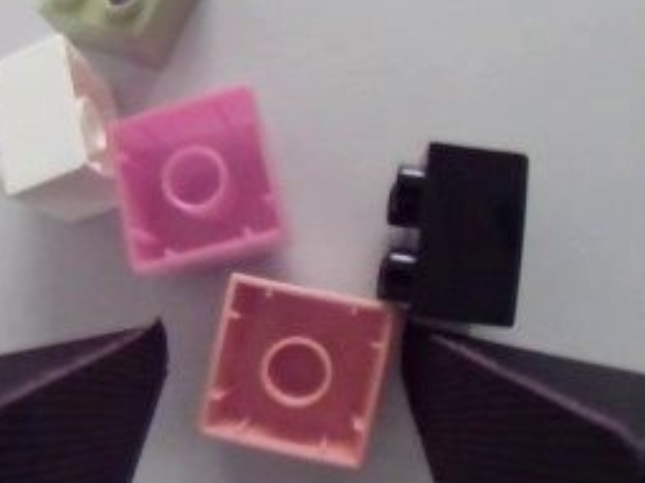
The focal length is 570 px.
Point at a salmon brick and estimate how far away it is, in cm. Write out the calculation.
Location: (297, 380)
Edges: (215, 353), (381, 388)
Size in the image = sqrt((381 - 215)**2 + (388 - 353)**2) = 170 px
Actual size ~ 3.2 cm
Distance from the camera = focal length * actual size / size in the image = 570 * 3.2 / 170 = 10.7 cm
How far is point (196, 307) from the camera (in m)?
0.13
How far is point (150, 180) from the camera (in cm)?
11.6
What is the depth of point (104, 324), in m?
0.13
